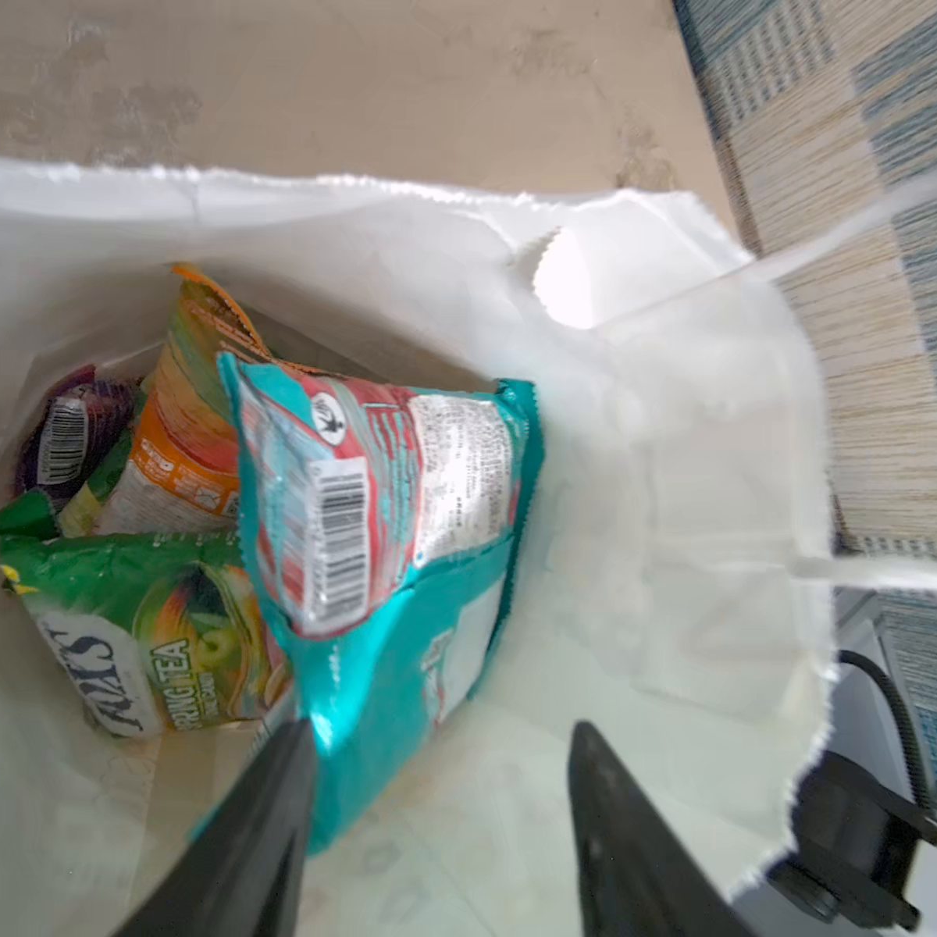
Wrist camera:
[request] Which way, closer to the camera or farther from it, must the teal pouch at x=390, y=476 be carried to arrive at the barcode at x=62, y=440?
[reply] farther
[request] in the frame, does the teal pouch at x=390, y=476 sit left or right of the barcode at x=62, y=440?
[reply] right
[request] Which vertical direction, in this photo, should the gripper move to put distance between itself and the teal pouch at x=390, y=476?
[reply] down
